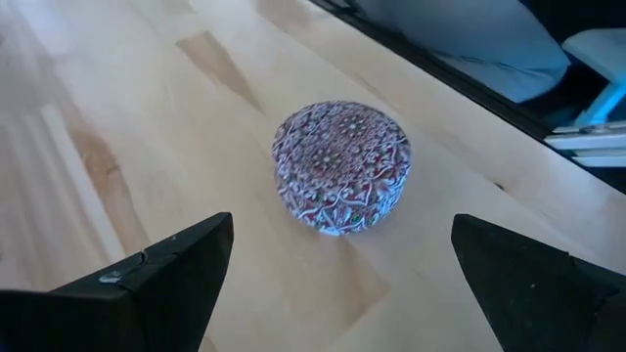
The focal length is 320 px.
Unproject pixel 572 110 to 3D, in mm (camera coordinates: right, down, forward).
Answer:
(587, -157, 714)

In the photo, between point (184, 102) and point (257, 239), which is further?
point (184, 102)

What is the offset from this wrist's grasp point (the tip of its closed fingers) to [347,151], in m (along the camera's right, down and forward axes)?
(0.007, -0.034, 0.056)

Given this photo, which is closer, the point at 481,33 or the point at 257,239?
the point at 257,239

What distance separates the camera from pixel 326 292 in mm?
156

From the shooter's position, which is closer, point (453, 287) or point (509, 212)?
point (453, 287)

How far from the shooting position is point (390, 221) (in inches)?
7.15

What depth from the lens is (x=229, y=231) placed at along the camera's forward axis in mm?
104

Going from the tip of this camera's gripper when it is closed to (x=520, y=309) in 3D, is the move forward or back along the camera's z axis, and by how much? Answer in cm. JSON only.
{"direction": "back", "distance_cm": 3.3}

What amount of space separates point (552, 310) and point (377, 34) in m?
0.290

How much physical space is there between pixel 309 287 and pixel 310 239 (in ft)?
0.088

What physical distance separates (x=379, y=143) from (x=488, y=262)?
0.300ft

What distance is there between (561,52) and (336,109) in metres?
0.629

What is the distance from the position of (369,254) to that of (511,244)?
95 millimetres

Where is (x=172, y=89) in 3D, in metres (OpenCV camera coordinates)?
(-0.111, -0.070, 0.246)

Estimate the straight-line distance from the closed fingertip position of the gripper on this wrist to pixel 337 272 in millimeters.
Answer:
60

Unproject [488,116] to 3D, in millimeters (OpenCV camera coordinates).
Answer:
(131, -47, 237)

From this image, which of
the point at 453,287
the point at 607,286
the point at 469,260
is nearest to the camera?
the point at 607,286

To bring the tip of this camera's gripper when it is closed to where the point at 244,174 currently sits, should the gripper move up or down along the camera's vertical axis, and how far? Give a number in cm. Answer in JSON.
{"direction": "up", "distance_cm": 2.2}

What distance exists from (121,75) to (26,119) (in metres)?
0.071

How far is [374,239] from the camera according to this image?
17.5cm

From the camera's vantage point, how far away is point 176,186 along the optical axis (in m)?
0.192

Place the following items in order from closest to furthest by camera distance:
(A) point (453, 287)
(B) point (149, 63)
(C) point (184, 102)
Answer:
(A) point (453, 287), (C) point (184, 102), (B) point (149, 63)

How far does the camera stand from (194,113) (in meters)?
0.230

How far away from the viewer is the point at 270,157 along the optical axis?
20.7 centimetres

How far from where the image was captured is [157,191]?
0.621ft

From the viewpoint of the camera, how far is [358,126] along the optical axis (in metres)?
0.176
